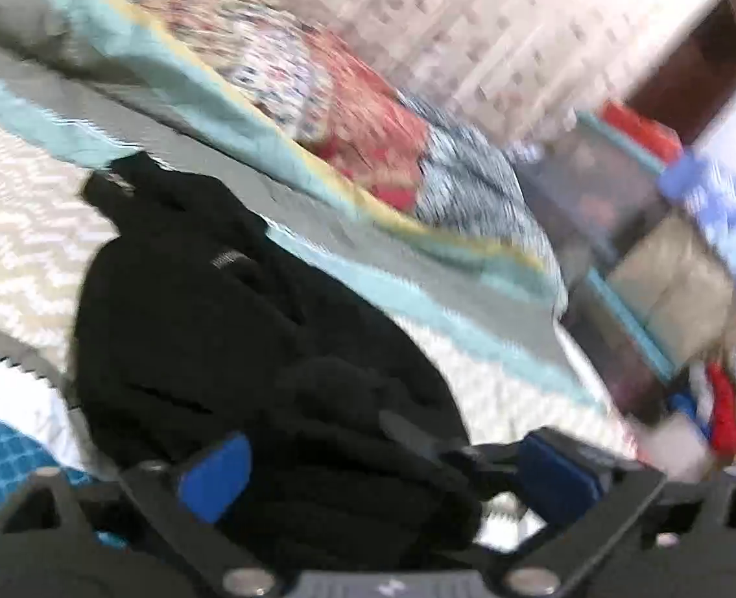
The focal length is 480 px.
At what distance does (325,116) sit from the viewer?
73.2 cm

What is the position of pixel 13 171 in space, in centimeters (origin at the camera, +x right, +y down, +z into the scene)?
(-32.4, -12.1, 34.6)

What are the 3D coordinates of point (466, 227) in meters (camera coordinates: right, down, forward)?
(0.197, -0.145, 0.963)

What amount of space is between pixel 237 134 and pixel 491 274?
57.4 centimetres

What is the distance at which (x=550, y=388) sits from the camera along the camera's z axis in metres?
0.77

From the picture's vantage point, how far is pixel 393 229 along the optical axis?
77.7 cm

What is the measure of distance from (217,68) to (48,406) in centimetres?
56.3

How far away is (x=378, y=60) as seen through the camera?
1351mm

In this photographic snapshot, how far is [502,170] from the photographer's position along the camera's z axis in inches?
45.23

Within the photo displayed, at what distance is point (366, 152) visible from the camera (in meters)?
0.79

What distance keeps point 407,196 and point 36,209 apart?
0.64 m

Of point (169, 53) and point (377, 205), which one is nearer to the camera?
point (169, 53)

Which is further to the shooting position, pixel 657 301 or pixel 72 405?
pixel 657 301

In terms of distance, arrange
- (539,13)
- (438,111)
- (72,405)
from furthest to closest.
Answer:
(539,13) > (438,111) > (72,405)

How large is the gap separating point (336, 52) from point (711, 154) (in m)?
1.82

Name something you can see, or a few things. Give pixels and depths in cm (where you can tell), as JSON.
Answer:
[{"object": "black pants", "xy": [224, 327]}, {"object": "floral quilt", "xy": [282, 61], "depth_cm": 71.7}]

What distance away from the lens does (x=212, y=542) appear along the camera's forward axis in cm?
6.7

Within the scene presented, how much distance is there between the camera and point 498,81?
146.6 cm
